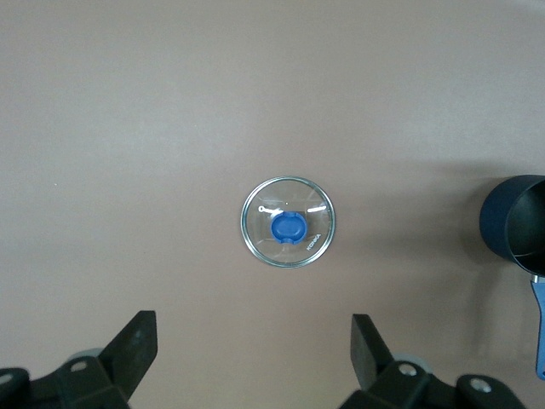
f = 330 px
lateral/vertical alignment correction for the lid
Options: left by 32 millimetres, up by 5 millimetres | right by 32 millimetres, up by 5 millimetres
right by 32 millimetres, up by 5 millimetres
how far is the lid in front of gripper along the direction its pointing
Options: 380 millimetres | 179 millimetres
380 millimetres
